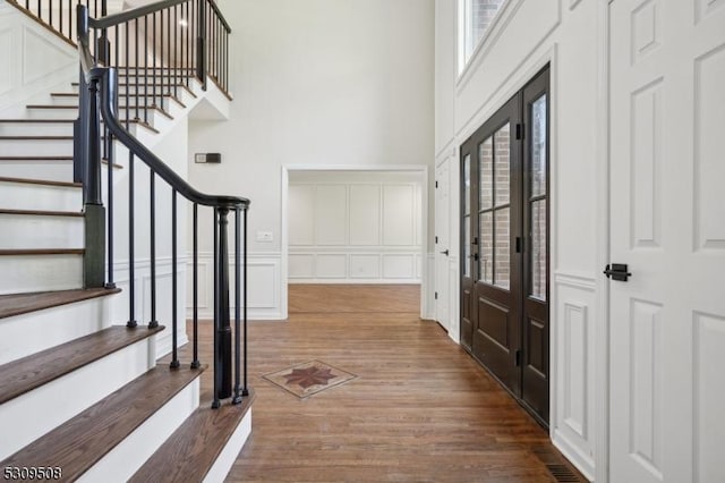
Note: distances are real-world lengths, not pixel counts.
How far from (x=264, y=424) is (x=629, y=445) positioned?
1.72 metres

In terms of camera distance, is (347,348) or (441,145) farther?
(441,145)

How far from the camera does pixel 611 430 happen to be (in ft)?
4.69

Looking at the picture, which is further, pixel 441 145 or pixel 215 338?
pixel 441 145

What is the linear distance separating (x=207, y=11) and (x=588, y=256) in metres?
4.57

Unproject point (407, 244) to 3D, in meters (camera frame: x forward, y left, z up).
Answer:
(8.38, -1.07, -0.07)

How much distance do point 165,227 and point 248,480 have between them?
7.85ft

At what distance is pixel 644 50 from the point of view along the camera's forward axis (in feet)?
4.10

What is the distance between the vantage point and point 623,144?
4.41ft

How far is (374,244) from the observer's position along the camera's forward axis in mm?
8328

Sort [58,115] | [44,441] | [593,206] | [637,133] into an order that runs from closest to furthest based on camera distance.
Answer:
[44,441]
[637,133]
[593,206]
[58,115]

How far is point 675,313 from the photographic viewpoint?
1.13m

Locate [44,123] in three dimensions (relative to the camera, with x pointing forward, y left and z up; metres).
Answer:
(2.57, 2.33, 0.87)

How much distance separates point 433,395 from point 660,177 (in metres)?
1.82

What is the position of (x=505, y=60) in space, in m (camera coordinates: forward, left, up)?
(2.42, -0.99, 1.25)

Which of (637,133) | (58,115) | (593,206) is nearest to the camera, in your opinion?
(637,133)

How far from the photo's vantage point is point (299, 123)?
4656 millimetres

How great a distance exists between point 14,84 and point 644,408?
14.9ft

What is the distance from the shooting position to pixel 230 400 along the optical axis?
5.78ft

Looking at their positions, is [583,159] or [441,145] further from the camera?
[441,145]

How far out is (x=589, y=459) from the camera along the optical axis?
1555 millimetres

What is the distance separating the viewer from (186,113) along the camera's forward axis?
3.38m

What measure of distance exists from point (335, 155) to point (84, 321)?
142 inches
